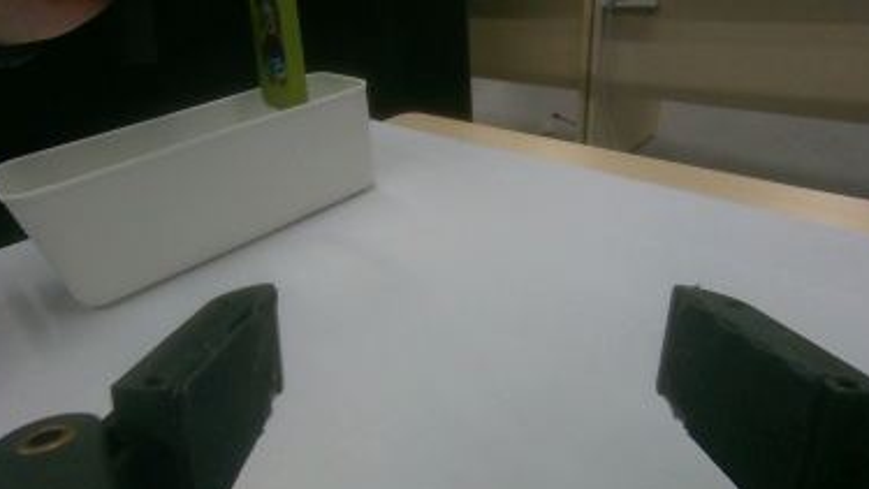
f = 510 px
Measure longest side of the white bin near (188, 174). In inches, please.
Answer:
Along its longest axis, the white bin near (188, 174) measures 10.2 in.
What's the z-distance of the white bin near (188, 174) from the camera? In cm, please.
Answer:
Measured from the camera, the white bin near (188, 174) is 35.8 cm away.
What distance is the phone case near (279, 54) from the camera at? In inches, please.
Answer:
In this image, the depth of the phone case near (279, 54) is roughly 15.6 in.
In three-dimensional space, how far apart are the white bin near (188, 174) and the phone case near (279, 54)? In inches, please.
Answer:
In the real scene, the white bin near (188, 174) and the phone case near (279, 54) are separated by 4.8 in, point to point.
